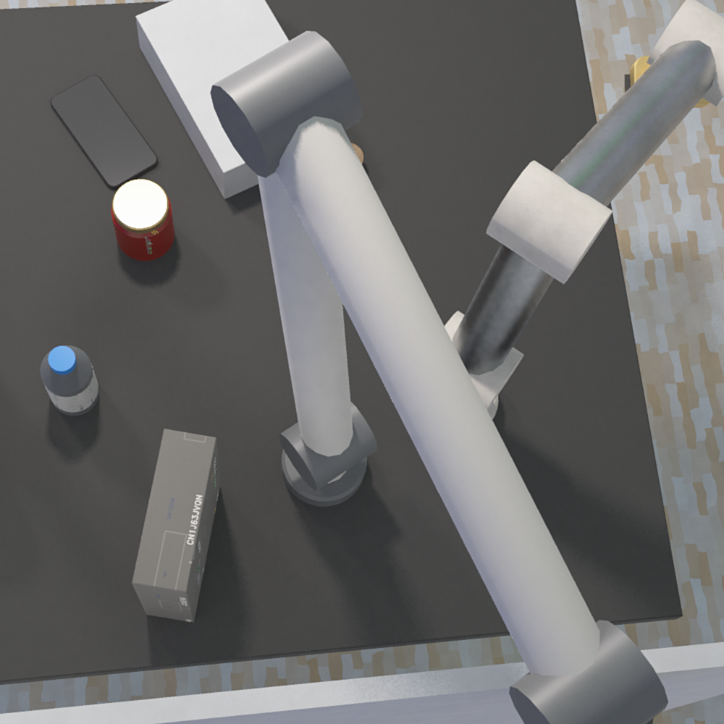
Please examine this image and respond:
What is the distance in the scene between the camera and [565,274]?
1315mm

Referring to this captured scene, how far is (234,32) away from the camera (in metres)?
1.789

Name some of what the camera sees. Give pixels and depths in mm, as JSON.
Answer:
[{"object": "bottle", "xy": [69, 380], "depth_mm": 1598}, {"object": "phone", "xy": [103, 132], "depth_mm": 1806}]

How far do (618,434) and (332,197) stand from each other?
32.87 inches

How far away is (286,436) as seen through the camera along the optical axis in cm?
156.2

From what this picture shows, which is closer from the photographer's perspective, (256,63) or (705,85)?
(256,63)

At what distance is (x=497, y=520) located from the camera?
99.1cm

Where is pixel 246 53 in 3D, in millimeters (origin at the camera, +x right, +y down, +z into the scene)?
(-147, -392, 1781)

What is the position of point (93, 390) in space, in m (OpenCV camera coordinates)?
(-0.318, 0.034, 1.657)

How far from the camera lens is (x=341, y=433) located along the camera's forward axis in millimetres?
1516

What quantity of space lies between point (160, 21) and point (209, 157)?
0.189 m

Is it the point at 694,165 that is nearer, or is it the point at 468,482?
the point at 468,482

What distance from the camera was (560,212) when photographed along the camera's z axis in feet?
4.261

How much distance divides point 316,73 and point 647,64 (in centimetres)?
76.0

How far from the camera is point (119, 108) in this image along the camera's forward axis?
1.819 metres

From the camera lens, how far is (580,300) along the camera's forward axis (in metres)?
1.793

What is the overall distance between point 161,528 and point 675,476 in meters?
1.487

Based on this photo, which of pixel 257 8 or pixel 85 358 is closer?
pixel 85 358
